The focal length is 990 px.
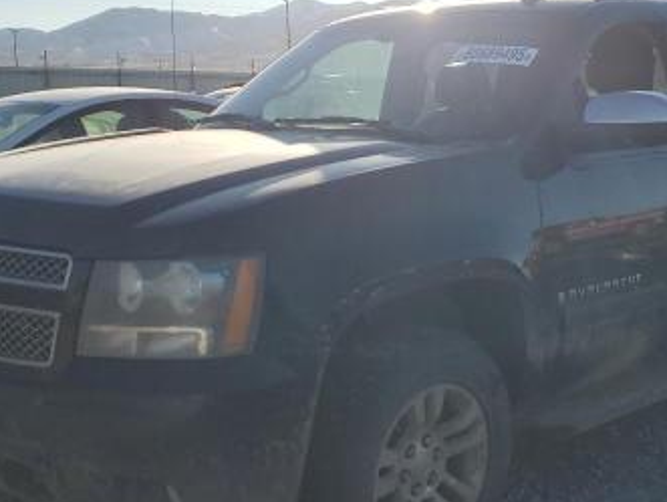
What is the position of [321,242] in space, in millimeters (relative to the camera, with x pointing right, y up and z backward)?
(-32, 21, -2733)

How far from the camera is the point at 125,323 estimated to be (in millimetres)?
2609

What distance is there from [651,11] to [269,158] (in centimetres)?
194

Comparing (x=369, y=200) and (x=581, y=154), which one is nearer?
(x=369, y=200)

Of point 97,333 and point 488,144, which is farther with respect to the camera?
point 488,144

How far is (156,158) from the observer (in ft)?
10.6

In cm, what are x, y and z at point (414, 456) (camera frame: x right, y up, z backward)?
(25, -63, -299)

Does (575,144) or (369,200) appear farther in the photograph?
(575,144)

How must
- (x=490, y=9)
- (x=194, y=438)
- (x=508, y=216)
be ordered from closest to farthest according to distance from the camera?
(x=194, y=438) → (x=508, y=216) → (x=490, y=9)

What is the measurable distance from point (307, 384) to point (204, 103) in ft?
17.6

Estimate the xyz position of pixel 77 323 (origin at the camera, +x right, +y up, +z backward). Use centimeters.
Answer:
(-66, -19, -263)

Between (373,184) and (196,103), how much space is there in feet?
16.4

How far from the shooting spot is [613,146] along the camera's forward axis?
12.0 feet

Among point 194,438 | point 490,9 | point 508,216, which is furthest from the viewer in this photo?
point 490,9

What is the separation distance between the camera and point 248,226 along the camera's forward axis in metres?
2.66

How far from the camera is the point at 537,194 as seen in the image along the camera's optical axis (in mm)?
3288

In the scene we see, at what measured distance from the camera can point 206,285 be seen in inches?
102

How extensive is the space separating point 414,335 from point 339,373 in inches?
11.7

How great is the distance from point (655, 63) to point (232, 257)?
2.42 m

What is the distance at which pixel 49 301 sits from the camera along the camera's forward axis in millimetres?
2670

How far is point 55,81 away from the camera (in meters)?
42.7

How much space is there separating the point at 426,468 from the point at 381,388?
397 mm

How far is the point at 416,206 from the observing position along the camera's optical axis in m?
2.96
